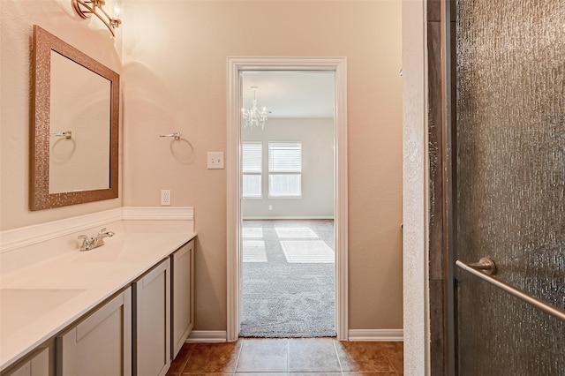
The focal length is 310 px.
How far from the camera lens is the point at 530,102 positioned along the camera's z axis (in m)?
0.67

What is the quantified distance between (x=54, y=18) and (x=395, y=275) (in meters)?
2.68

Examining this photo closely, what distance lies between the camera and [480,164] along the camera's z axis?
82cm

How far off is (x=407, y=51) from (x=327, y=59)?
4.29 ft

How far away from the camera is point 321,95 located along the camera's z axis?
605cm

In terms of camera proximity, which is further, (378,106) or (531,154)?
(378,106)

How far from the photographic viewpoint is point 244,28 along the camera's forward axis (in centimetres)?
234

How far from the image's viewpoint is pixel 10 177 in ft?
4.51

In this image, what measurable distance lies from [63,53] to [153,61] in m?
0.72

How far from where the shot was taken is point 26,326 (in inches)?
36.2

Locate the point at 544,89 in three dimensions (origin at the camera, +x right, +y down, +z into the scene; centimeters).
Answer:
(54, -20, 64)

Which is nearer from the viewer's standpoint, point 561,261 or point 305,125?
point 561,261

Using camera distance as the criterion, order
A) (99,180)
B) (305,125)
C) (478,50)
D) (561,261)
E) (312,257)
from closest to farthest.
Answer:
(561,261) → (478,50) → (99,180) → (312,257) → (305,125)

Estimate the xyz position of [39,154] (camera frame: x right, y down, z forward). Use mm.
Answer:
(-1189, -166, 1520)

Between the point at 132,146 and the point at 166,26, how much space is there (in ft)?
3.04

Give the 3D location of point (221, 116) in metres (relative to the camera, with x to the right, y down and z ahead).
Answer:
(-0.46, -0.53, 2.34)

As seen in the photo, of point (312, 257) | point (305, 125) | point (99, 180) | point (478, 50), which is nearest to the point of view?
point (478, 50)

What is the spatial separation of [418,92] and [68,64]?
1.81 meters

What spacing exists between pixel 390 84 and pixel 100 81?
2.03 metres

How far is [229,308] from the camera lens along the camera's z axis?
2342mm

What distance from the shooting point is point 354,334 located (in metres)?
2.35

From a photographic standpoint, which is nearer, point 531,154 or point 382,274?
point 531,154

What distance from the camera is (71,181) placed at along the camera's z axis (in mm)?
1760
